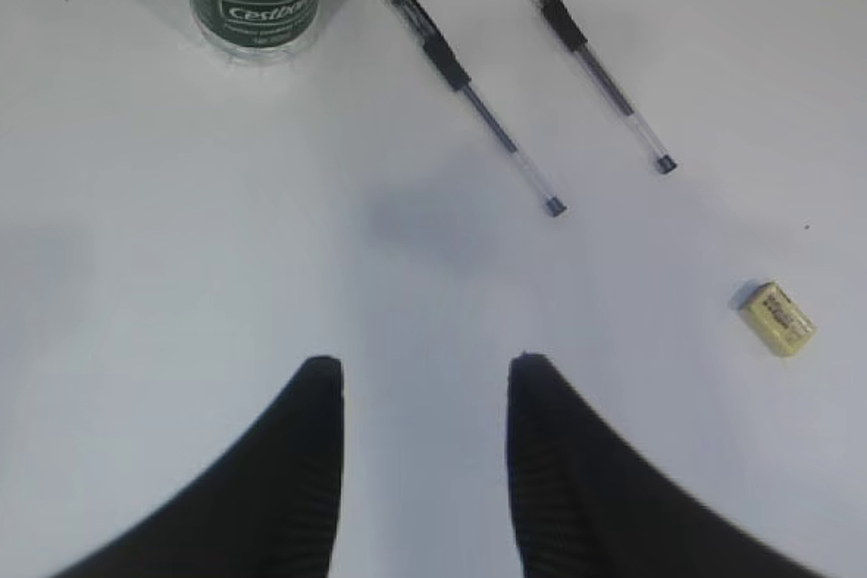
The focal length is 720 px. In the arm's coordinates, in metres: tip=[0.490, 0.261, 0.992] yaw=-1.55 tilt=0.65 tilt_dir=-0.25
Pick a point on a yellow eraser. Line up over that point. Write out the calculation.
Yellow eraser: pixel (781, 318)
Going straight down, the gripper lands at: (324, 405)
Error right in the image: about 0.227 m
Error up in the image: about 0.045 m
Image right, in the arm's axes = (cos(yaw), sin(yaw)) = (cos(-1.55), sin(-1.55)) = (0.021, -1.000)
Image up, in the arm's axes = (-sin(yaw), cos(yaw)) = (1.000, 0.021)
Move = error right * image right + error up * image up = 0.227 * (0.021, -1.000) + 0.045 * (1.000, 0.021) = (0.050, -0.226) m
Goal = tip + move = (0.490, 0.261) + (0.050, -0.226) = (0.540, 0.035) m
Length of the move = sqrt(0.050^2 + (-0.226)^2) = 0.231 m
Lined up before moving (within 0.02 m)? 0.231 >= 0.02, so no
